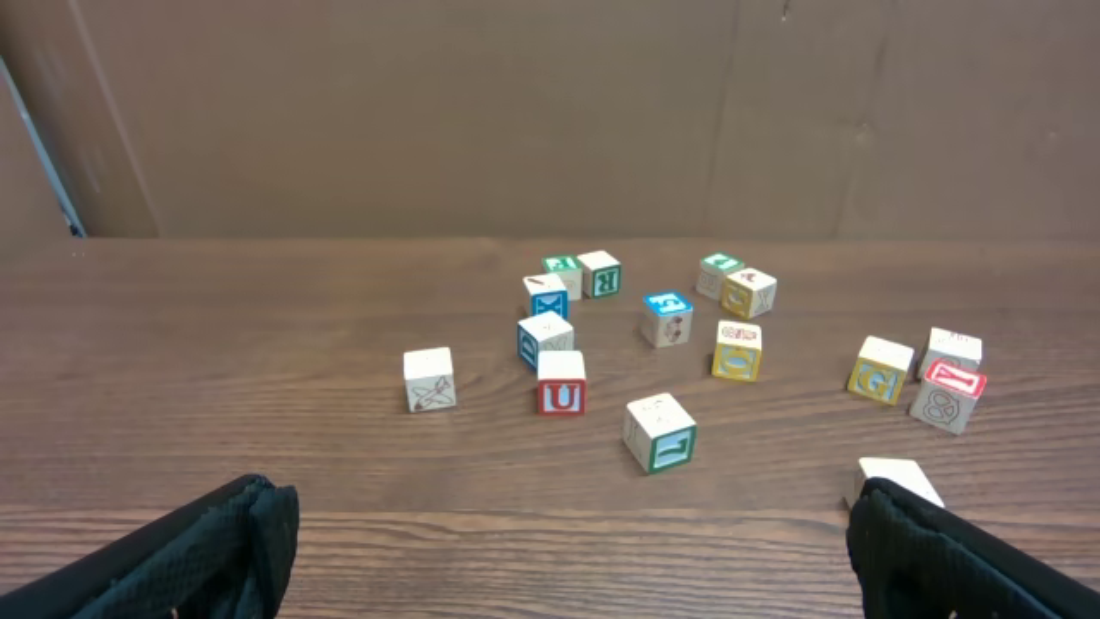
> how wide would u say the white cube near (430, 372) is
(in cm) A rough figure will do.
Just about 3 centimetres.
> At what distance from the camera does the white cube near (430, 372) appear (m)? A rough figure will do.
About 0.36 metres.
